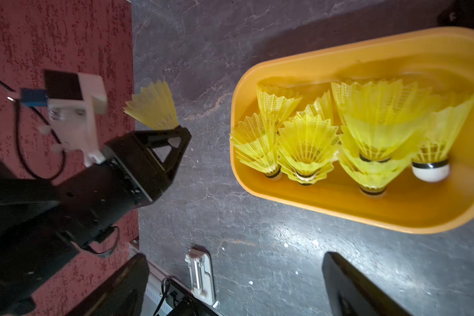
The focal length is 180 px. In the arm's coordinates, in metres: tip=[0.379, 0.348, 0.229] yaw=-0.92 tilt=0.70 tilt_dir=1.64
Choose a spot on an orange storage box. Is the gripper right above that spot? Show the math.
Orange storage box: pixel (449, 58)
Spot straight below the gripper: (320, 184)
Gap right in the picture ≈ 0.104 m
Gap up in the picture ≈ 0.125 m
Picture right, in the arm's axes = (cos(yaw), sin(yaw)) = (cos(-0.92), sin(-0.92)) = (0.606, -0.796)
Picture up, in the arm's axes = (-sin(yaw), cos(yaw)) = (0.796, 0.606)
Move = gap right · picture right + gap up · picture up = 0.104 · (0.606, -0.796) + 0.125 · (0.796, 0.606) = (0.163, -0.007) m
New position = tip + move = (0.379, 0.348) + (0.163, -0.007) = (0.542, 0.341) m
Length of the move = √(0.163² + (-0.007)²) = 0.163 m
Lined up (within 0.02 m)? 0.163 ≥ 0.02, so no
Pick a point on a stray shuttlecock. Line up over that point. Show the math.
Stray shuttlecock: pixel (307, 138)
Spot straight below the gripper: (320, 184)
Gap right in the picture ≈ -0.007 m
Gap up in the picture ≈ 0.063 m
Picture right, in the arm's axes = (cos(yaw), sin(yaw)) = (cos(-0.92), sin(-0.92)) = (0.606, -0.796)
Picture up, in the arm's axes = (-sin(yaw), cos(yaw)) = (0.796, 0.606)
Move = gap right · picture right + gap up · picture up = -0.007 · (0.606, -0.796) + 0.063 · (0.796, 0.606) = (0.046, 0.044) m
New position = tip + move = (0.379, 0.348) + (0.046, 0.044) = (0.425, 0.392) m
Length of the move = √(0.046² + 0.044²) = 0.064 m
Lined up to begin with (within 0.02 m)? 0.064 ≥ 0.02, so no
